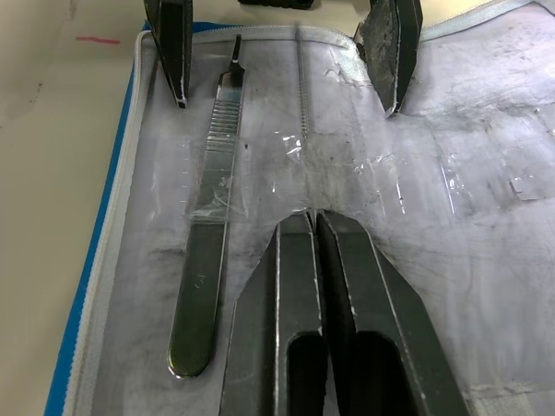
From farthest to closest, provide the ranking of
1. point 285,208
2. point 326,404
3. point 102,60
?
1. point 102,60
2. point 285,208
3. point 326,404

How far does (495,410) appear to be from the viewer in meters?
0.078

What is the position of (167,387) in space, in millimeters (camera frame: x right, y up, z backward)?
(-23, -38, -77)

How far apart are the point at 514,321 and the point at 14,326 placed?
0.391 feet

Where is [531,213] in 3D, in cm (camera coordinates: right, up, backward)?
(7.2, -0.2, -10.0)

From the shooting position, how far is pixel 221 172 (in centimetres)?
10.7

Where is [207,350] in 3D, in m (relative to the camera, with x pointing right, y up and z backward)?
(-0.015, -0.031, -0.080)

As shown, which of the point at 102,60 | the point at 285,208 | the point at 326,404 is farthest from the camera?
the point at 102,60

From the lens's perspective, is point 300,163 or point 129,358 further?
point 300,163

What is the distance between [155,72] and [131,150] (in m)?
0.037

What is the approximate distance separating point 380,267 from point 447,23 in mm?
127

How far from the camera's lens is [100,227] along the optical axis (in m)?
0.097

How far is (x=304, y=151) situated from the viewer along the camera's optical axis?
0.374ft

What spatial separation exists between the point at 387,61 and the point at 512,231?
0.071 metres

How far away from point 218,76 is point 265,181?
0.164ft

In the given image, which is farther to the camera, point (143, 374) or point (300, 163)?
point (300, 163)

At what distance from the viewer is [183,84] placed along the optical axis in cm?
11.7

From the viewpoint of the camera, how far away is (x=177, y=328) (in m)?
0.082

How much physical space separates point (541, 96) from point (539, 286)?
7.1 cm

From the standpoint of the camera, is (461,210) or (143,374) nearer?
(143,374)

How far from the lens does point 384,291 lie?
0.065 meters

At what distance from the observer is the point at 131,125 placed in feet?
0.359

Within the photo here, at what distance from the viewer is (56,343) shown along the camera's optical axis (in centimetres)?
8.2
